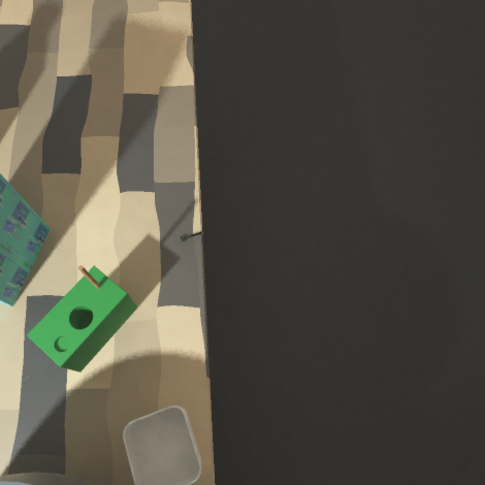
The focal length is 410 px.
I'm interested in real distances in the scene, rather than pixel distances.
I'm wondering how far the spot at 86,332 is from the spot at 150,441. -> 129 mm
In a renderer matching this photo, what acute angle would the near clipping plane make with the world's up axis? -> 68°
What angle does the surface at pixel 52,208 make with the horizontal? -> 0°
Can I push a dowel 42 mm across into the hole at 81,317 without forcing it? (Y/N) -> N
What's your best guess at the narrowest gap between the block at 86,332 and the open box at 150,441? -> 77 mm
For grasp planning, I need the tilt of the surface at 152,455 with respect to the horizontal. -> 0°
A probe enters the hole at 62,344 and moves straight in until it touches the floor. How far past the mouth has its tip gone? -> 3 mm
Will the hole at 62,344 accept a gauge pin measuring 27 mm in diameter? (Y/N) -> N
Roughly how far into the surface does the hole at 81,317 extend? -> 30 mm
